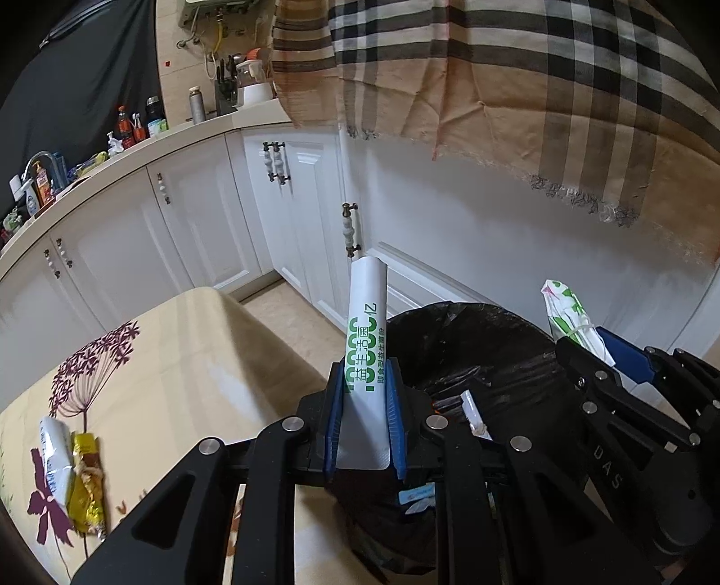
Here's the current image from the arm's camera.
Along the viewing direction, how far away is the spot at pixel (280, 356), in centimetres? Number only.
33.7

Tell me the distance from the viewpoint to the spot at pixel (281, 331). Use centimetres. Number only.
102.4

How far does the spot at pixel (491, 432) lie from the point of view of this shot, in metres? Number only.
0.273

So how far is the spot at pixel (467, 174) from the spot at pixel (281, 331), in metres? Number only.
0.896

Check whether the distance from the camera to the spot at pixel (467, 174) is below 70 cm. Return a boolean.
True

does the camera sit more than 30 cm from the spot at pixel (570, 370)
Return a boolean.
False

